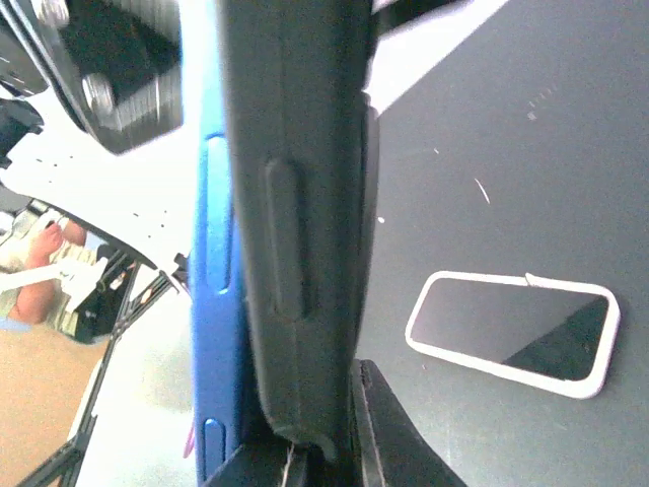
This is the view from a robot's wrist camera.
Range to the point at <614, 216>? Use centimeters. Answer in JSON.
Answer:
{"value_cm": 29.9}
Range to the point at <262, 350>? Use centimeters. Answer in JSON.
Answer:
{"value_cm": 5.5}
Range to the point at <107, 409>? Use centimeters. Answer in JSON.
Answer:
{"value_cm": 74.5}
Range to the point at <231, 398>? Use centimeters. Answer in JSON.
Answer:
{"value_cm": 6.1}
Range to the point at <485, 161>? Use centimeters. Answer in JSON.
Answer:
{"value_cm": 43.1}
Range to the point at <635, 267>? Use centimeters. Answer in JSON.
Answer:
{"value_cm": 26.9}
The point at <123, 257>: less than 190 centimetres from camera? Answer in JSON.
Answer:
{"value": true}
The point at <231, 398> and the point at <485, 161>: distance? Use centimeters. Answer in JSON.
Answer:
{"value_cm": 43.2}
